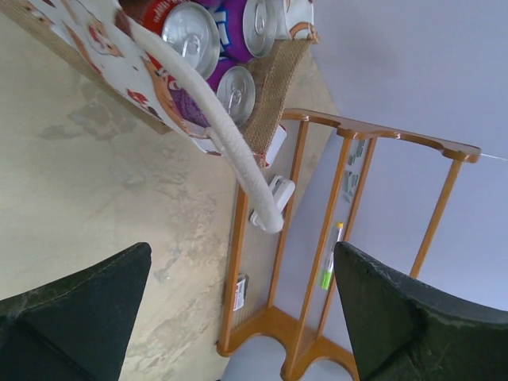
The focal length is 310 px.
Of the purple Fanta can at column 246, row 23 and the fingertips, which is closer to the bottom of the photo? the fingertips
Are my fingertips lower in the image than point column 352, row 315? no
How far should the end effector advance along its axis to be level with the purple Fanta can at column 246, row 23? ~0.196 m
